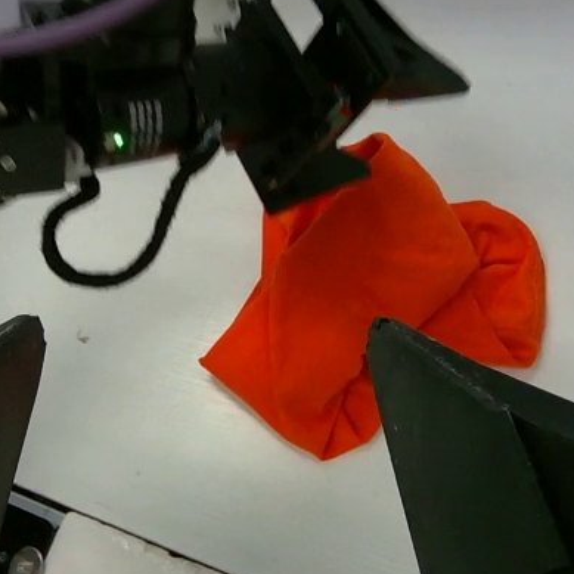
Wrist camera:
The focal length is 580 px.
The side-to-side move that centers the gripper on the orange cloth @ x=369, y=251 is 5.1 inches to the right.
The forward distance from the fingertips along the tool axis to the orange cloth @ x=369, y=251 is 8.4 inches.
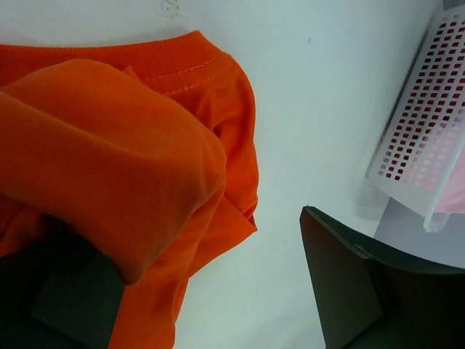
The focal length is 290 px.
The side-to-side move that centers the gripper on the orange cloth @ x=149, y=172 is 0.7 inches to the left.
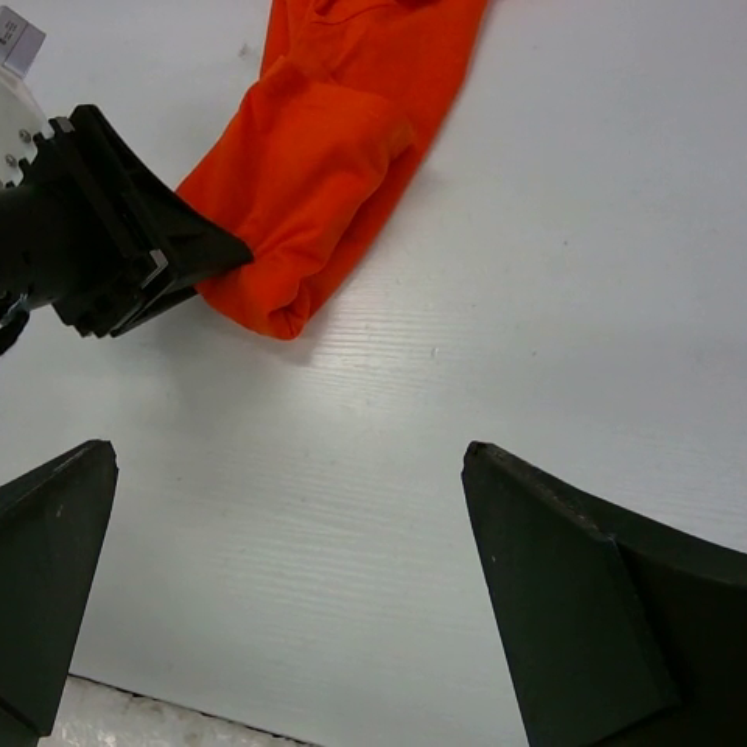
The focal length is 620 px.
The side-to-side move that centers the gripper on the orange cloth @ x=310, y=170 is 0.5 inches to the right.
